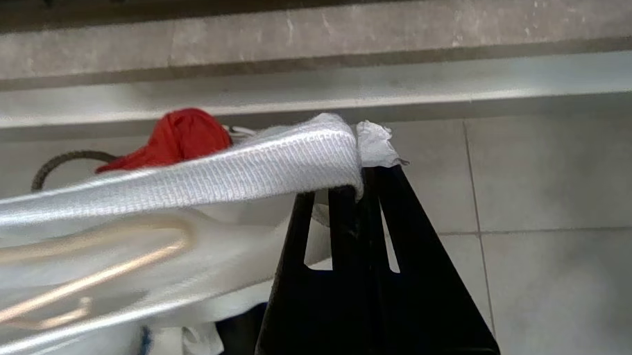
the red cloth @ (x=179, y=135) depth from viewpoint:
54 cm
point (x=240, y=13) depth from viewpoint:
72 cm
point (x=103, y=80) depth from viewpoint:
75 cm
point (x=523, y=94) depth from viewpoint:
84 cm
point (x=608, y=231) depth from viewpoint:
82 cm
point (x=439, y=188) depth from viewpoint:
88 cm
